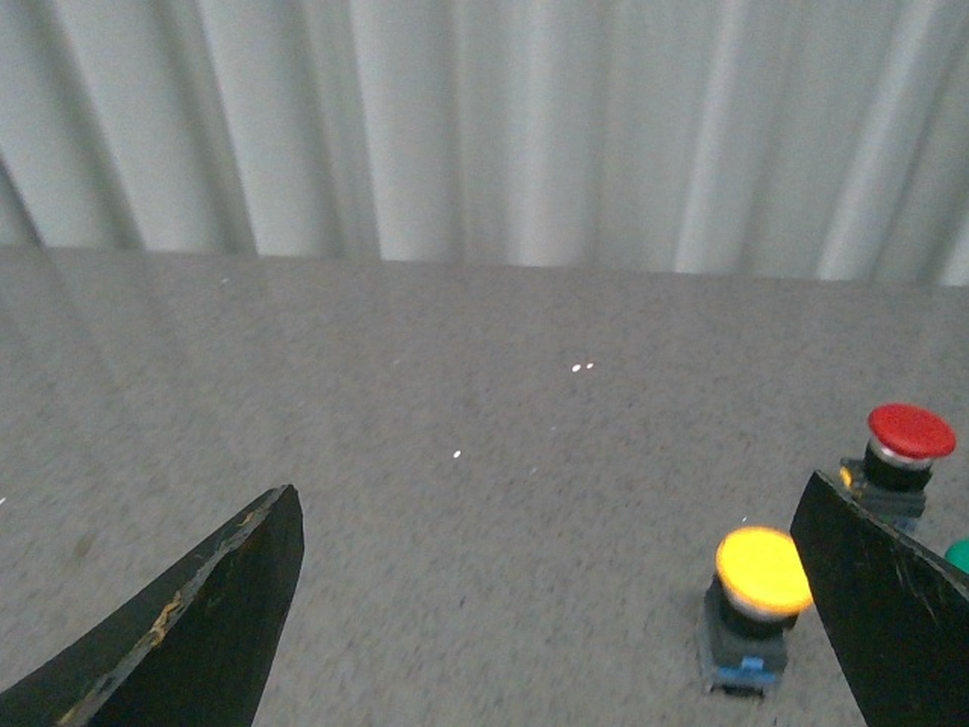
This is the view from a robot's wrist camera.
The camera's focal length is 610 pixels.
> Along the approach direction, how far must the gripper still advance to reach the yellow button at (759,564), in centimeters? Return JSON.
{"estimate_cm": 9}
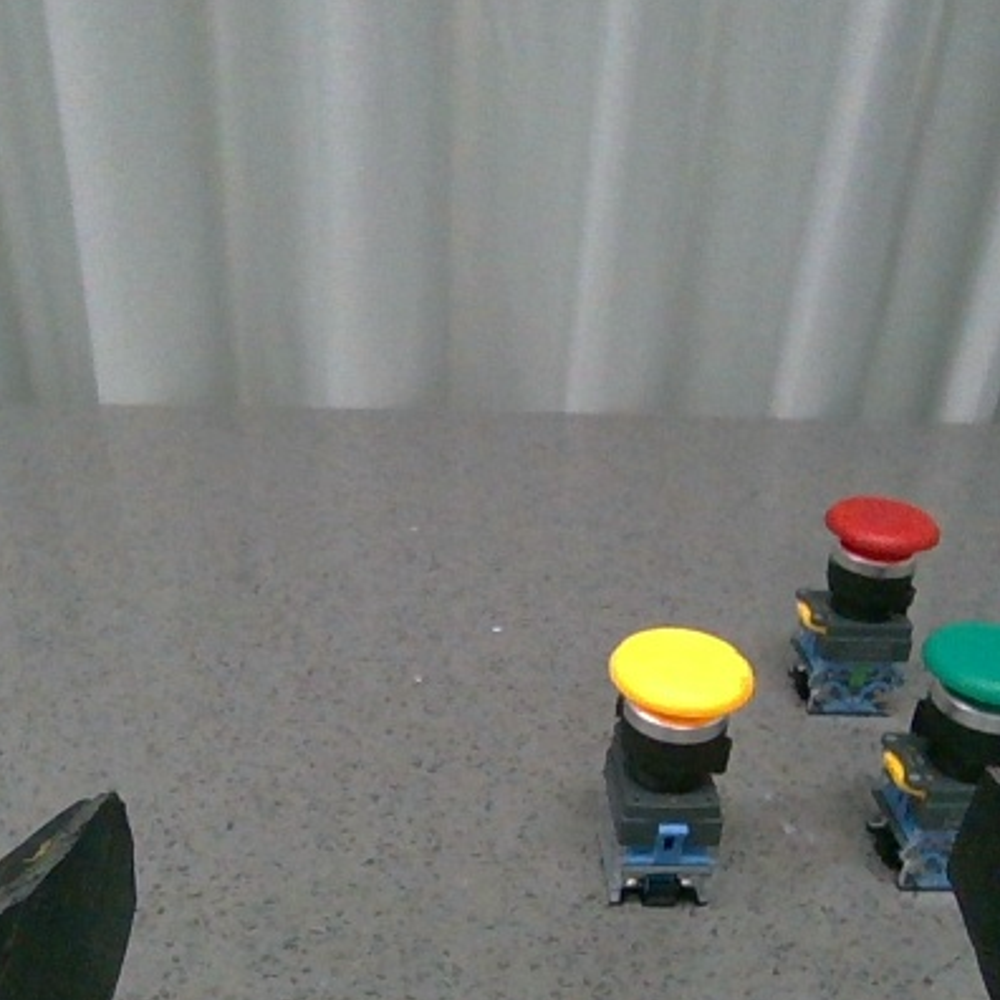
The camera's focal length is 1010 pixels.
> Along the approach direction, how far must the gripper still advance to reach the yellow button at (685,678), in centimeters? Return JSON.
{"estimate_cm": 14}
